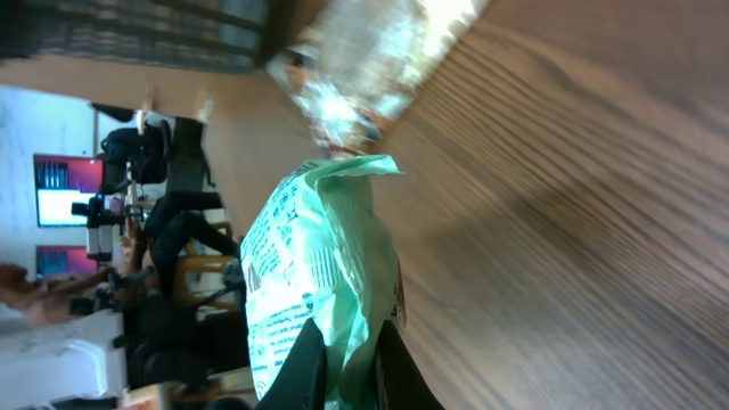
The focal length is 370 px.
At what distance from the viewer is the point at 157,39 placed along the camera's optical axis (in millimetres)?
381

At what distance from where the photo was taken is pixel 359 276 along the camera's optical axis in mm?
86

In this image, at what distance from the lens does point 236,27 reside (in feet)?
1.359

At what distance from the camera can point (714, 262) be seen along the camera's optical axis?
139 mm

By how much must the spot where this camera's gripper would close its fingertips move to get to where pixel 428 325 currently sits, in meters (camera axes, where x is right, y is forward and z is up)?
(0.047, 0.162, -0.050)

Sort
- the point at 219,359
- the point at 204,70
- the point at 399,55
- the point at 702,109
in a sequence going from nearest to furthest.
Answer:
the point at 702,109, the point at 399,55, the point at 219,359, the point at 204,70

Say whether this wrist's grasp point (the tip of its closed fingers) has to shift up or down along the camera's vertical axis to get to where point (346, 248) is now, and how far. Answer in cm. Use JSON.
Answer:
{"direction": "up", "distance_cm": 2.4}

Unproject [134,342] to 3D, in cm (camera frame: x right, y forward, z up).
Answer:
(-21.6, 34.9, -13.3)

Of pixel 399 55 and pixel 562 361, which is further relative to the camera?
pixel 399 55

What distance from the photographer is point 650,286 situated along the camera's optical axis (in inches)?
6.09

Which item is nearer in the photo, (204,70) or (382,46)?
(382,46)

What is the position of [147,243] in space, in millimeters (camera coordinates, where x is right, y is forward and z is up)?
(-1130, 1942, -211)

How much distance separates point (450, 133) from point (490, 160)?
0.038 metres

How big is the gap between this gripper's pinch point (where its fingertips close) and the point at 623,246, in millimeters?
137

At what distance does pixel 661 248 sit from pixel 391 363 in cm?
14.6

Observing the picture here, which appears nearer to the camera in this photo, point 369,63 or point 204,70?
point 369,63

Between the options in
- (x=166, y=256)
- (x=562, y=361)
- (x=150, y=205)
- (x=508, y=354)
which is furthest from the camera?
(x=150, y=205)

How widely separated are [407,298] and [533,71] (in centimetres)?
17.3

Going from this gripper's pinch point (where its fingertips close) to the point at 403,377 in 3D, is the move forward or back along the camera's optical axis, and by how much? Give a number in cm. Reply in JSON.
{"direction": "back", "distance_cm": 3.1}

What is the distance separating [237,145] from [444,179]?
47.3 centimetres

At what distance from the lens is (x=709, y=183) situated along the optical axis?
14.1 centimetres

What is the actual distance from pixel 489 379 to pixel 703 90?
0.575ft

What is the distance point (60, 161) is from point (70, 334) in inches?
102.72

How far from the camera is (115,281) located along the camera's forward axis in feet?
4.959

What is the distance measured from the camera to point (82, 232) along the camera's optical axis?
2.574m

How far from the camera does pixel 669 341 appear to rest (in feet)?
0.489

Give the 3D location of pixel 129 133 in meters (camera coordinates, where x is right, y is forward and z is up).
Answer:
(-2.222, 3.512, 0.666)
